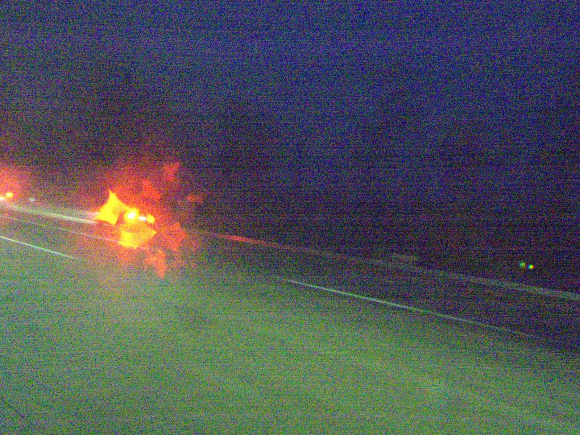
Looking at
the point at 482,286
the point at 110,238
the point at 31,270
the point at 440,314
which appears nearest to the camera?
the point at 31,270

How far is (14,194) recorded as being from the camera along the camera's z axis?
3912cm

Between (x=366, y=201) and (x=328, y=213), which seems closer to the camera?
(x=366, y=201)

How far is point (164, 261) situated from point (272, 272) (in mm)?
3203

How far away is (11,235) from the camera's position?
1186cm

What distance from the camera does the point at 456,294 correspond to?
15260 millimetres

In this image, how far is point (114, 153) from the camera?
4517cm

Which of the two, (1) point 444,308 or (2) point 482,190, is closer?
(1) point 444,308

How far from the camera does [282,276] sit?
1102cm

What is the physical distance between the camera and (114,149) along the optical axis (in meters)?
45.2

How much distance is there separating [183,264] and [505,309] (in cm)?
1059

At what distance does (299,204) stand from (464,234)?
131 feet

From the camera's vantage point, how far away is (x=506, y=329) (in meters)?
7.47

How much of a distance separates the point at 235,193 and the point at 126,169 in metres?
14.9

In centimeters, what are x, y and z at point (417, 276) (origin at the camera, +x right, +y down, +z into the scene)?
(717, 317, 2004)

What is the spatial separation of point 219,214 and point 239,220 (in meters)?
2.57

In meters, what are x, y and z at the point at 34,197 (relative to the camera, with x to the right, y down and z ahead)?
(-35.70, -2.73, 50.16)

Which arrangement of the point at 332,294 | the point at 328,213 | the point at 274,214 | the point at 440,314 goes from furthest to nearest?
1. the point at 328,213
2. the point at 274,214
3. the point at 332,294
4. the point at 440,314

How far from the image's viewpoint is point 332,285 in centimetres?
976

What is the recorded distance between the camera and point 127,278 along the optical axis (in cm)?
735

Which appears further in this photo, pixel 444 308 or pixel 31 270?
pixel 444 308

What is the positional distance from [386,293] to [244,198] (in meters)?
26.1

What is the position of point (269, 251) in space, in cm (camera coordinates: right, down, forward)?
(-145, 237, 2580)
